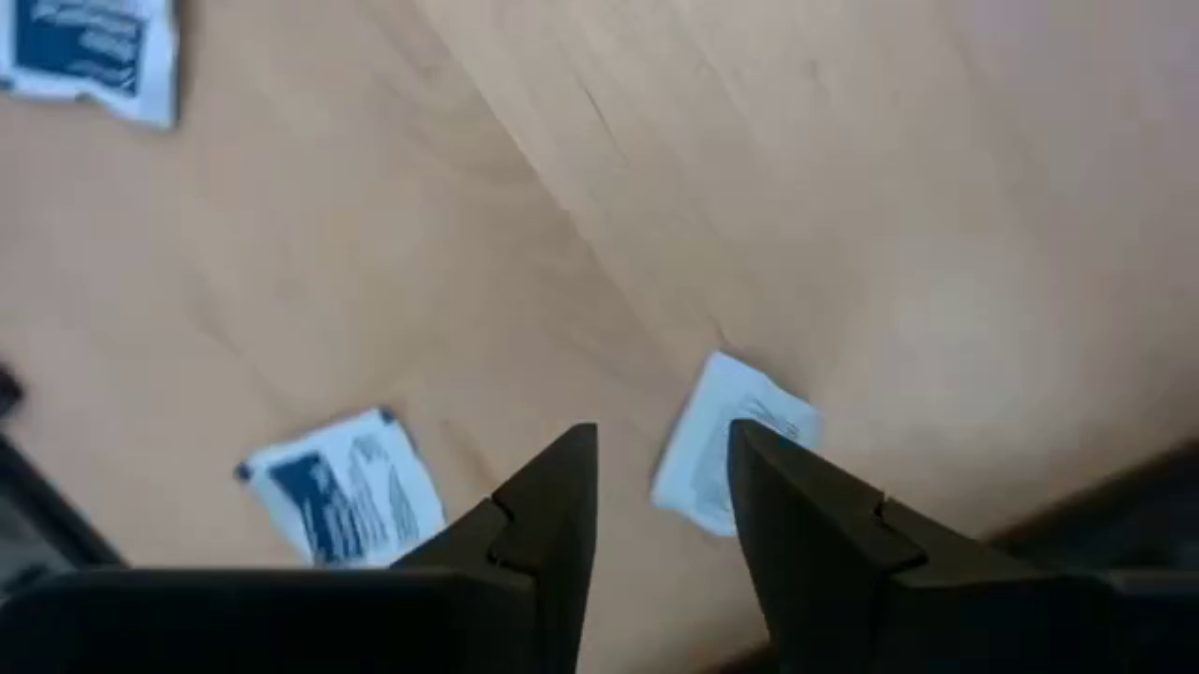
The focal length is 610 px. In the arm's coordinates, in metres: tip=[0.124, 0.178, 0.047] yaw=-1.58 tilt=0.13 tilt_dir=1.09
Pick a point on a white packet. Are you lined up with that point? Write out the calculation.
White packet: pixel (705, 439)
Spot straight below the gripper: (665, 350)
Gap right in the image ≈ 0.011 m
Gap up in the image ≈ -0.025 m
Image right, in the arm's axes = (cos(yaw), sin(yaw)) = (cos(-1.58), sin(-1.58)) = (-0.009, -1.000)
Image up, in the arm's axes = (-sin(yaw), cos(yaw)) = (1.000, -0.009)
Move = gap right · image right + gap up · image up = 0.011 · (-0.009, -1.000) + (-0.025) · (1.000, -0.009) = (-0.025, -0.011) m
New position = tip + move = (0.124, 0.178) + (-0.025, -0.011) = (0.099, 0.167) m
Distance to move = √((-0.025)² + (-0.011)²) = 0.027 m
Lined up (within 0.02 m)? 0.027 ≥ 0.02, so no
